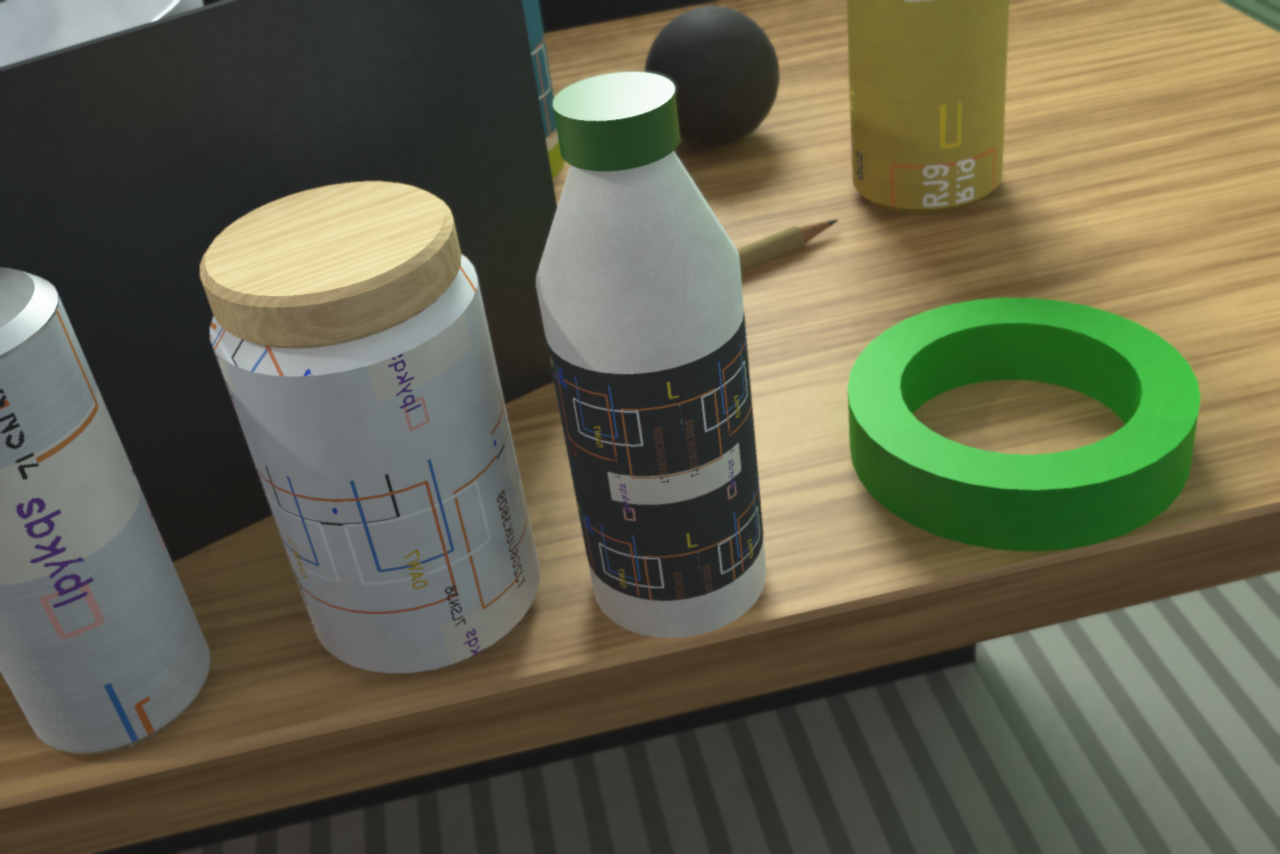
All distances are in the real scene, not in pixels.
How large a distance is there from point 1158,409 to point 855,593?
0.113m

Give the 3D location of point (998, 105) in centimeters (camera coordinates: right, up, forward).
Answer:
(15.2, 13.6, 56.8)

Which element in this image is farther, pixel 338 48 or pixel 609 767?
pixel 609 767

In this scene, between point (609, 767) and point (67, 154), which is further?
point (609, 767)

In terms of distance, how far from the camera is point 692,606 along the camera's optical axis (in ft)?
1.277

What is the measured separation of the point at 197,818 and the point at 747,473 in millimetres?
190

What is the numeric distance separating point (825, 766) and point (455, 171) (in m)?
1.078

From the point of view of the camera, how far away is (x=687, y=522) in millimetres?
371

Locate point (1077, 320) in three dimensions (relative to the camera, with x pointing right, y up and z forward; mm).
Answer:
(151, 37, 464)

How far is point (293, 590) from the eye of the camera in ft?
1.426

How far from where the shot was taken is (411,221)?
0.347 metres

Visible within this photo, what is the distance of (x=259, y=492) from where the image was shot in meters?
0.462

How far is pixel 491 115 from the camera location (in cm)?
45.2

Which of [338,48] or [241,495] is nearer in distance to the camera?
[338,48]

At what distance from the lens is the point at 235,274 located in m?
0.335

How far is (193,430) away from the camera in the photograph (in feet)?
1.435

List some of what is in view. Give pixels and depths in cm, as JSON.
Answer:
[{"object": "jar", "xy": [375, 421], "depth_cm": 33.9}, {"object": "ball", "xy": [716, 73], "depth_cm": 63.0}]

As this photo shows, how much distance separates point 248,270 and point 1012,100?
1.521ft
